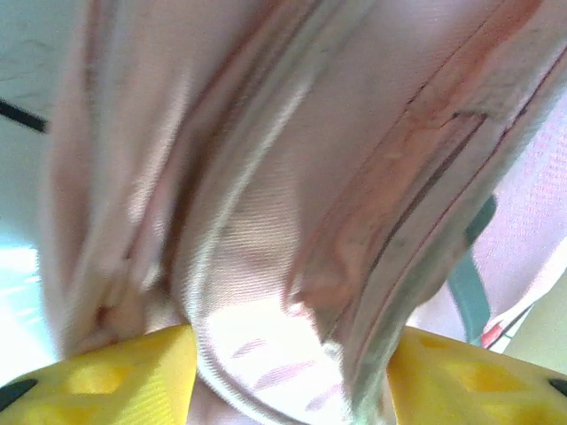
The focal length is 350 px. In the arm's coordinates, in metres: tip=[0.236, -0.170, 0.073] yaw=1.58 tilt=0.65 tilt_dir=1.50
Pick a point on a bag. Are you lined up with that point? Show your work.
Bag: at (272, 170)
Where the gripper would land if it went straight down: (261, 315)
Gap right in the picture ~ 0.009 m
Gap up in the picture ~ 0.042 m
Picture right, in the arm's axes = (cos(yaw), sin(yaw)) = (cos(1.58), sin(1.58)) = (-0.009, 1.000)
Picture up, in the arm's axes = (-sin(yaw), cos(yaw)) = (-1.000, -0.009)
Move = gap right * picture right + gap up * picture up = 0.009 * (-0.009, 1.000) + 0.042 * (-1.000, -0.009) = (-0.042, 0.009) m
Goal = tip + move = (0.236, -0.170) + (-0.042, 0.009) = (0.194, -0.161) m
Length of the move = sqrt((-0.042)**2 + 0.009**2) = 0.043 m
Lined up (within 0.02 m)? 0.043 >= 0.02, so no
